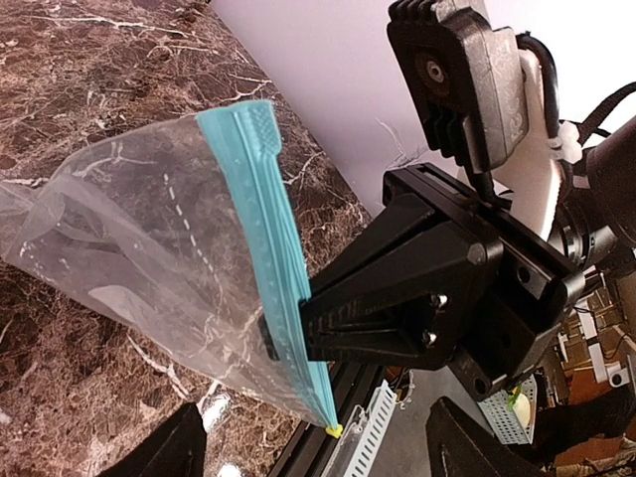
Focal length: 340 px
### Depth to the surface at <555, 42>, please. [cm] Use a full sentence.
In camera coordinates, the surface at <555, 42> has a depth of 42.5 cm.

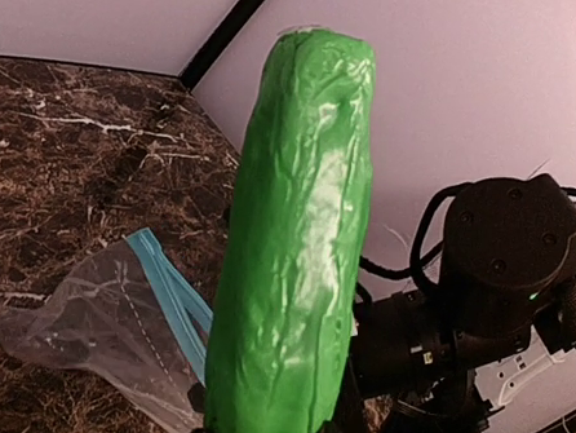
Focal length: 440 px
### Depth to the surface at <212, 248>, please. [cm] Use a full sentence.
In camera coordinates, the surface at <212, 248> has a depth of 56.8 cm.

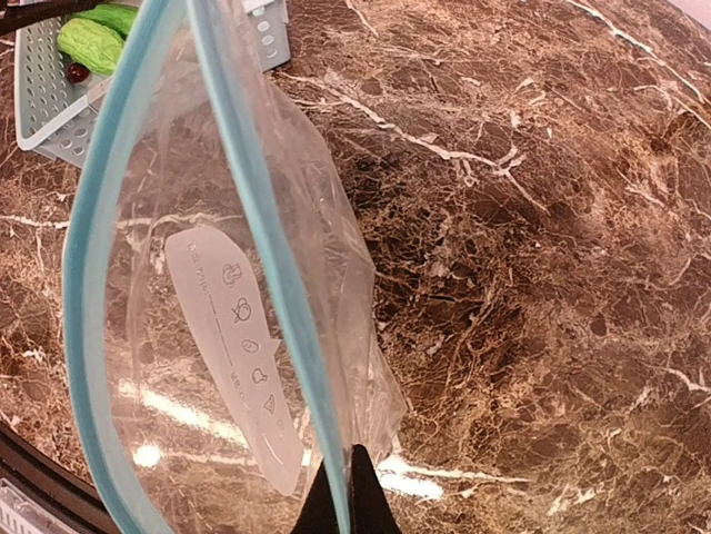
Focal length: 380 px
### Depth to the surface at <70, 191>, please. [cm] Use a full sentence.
In camera coordinates, the surface at <70, 191> has a depth of 26.2 cm.

